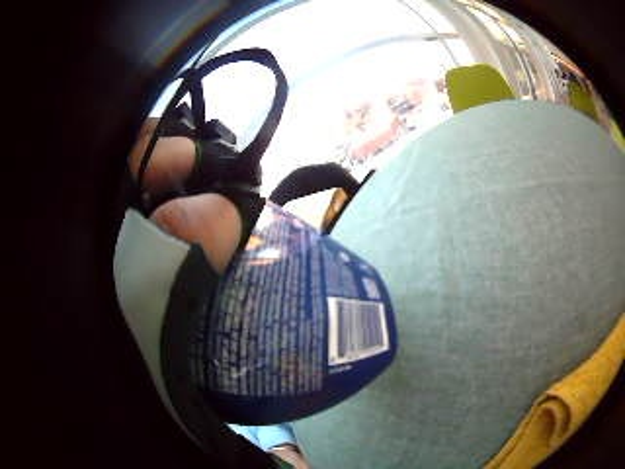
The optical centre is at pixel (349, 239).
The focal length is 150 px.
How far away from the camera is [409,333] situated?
0.325 feet

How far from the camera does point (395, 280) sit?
13.6cm

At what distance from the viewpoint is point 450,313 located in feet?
0.282

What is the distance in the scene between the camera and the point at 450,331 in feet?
0.259

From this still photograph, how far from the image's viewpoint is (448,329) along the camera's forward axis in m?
0.081

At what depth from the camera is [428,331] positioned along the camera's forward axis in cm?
9.0

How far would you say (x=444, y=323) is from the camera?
85 millimetres
